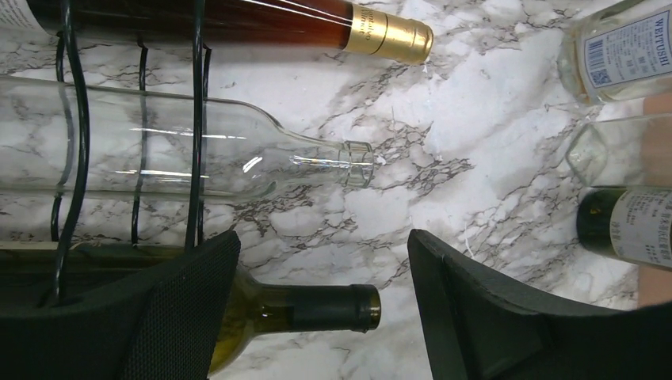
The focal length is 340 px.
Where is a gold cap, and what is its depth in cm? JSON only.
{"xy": [393, 37], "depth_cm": 22.5}
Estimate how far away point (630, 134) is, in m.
0.352
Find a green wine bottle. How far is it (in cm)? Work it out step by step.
Pixel: (624, 217)
Endpoints: (624, 188), (624, 260)
Size in pixels = 260 − 188 = 72 px
True size ≈ 6.8 cm
Distance = focal length × true size / size in pixels = 340 × 6.8 / 72 = 32.1 cm
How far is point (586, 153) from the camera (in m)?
0.348
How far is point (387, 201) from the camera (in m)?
0.284
